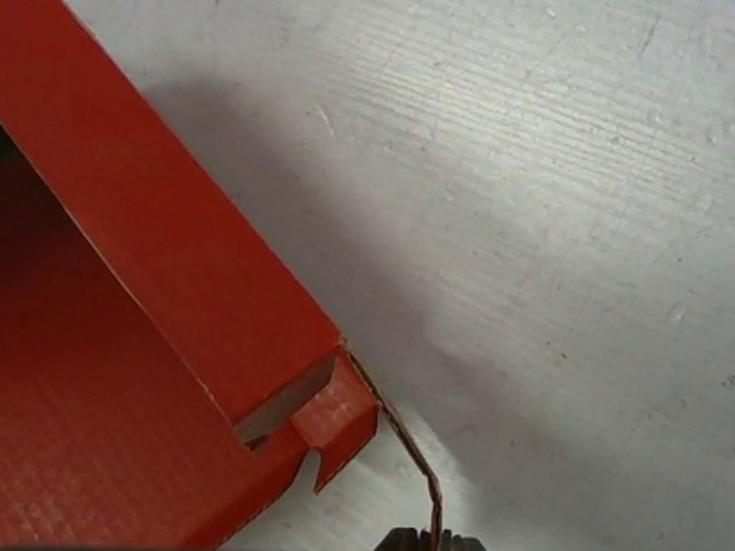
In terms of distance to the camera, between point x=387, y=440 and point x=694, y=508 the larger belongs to point x=387, y=440.
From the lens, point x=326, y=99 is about 0.205 m away.
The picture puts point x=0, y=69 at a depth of 0.139 m.
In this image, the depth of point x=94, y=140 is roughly 0.132 m.
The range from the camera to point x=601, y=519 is 0.182 m.
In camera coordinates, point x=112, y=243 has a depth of 0.124 m.
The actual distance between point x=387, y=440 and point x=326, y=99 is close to 0.099 m.
